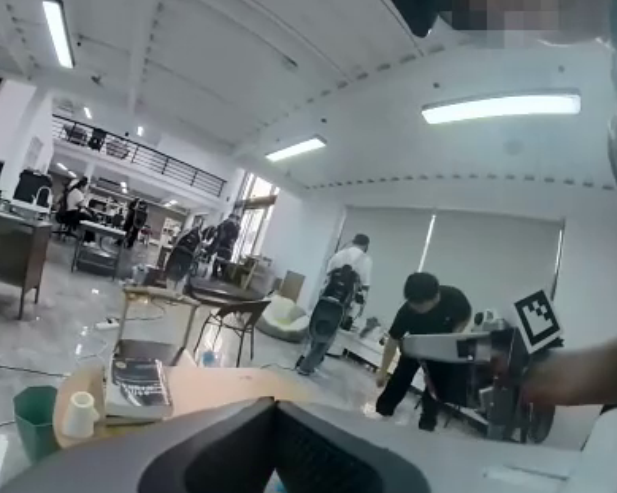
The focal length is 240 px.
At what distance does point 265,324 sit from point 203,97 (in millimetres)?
3354

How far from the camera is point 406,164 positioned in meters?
3.348

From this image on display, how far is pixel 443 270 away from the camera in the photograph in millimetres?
3221

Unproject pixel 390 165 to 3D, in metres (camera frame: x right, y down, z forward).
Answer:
(1.232, -1.215, 3.546)

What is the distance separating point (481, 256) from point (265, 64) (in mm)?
3402

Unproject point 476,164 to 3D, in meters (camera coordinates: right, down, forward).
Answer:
(2.081, -1.063, 2.722)

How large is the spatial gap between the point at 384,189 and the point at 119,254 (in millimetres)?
4493

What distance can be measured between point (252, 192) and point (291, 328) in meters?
3.669

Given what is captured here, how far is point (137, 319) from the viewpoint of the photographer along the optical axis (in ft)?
6.634

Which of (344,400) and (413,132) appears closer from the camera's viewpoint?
(344,400)

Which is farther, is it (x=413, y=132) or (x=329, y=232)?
(x=329, y=232)

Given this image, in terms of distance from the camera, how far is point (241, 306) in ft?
6.230

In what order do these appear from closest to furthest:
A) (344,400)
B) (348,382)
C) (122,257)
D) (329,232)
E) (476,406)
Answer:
1. (476,406)
2. (344,400)
3. (348,382)
4. (122,257)
5. (329,232)

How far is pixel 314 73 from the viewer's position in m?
2.209

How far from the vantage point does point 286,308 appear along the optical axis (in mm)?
3744

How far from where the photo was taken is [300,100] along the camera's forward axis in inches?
105.72

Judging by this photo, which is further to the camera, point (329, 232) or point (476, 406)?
point (329, 232)

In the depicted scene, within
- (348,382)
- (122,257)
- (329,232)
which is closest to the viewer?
(348,382)

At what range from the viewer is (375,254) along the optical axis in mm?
4034

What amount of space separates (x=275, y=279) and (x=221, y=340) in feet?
9.463

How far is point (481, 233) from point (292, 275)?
3.428m

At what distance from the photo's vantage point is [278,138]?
3664mm

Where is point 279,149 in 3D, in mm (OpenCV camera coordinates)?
(-374, -1365, 3302)
